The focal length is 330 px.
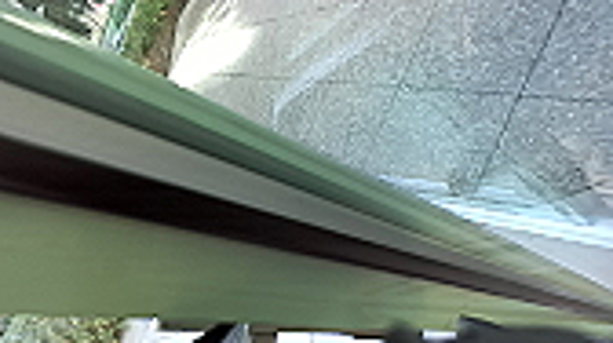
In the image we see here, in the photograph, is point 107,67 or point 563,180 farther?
point 563,180

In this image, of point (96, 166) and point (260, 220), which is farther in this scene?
point (260, 220)

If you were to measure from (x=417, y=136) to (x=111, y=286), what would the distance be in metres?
1.082

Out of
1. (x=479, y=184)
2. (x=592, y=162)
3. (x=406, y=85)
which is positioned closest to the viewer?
(x=592, y=162)

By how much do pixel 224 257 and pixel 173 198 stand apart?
36 millimetres

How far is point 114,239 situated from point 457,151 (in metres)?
1.021

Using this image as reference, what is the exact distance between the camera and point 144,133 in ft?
0.370

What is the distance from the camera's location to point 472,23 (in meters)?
1.078

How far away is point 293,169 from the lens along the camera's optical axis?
0.150 metres

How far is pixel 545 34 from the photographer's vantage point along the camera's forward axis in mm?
920

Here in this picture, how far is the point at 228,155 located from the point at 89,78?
5.2 centimetres

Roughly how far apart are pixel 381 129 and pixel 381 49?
1.134 ft

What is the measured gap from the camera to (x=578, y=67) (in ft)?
2.804

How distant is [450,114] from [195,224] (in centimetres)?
105.2

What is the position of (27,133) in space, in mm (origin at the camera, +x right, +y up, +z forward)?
(-75, 10, 88)

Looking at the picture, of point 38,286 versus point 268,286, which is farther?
point 268,286

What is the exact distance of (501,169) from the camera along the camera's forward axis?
913 millimetres

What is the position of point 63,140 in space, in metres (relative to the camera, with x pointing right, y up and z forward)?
(-0.070, 0.009, 0.096)

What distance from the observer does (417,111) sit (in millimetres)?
1118

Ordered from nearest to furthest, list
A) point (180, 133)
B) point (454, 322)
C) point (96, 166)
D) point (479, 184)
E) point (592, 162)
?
point (96, 166)
point (180, 133)
point (454, 322)
point (592, 162)
point (479, 184)

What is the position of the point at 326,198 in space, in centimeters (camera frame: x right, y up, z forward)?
(1.0, -1.3, 15.9)

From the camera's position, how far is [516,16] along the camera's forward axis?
0.991 meters

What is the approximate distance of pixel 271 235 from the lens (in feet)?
0.467
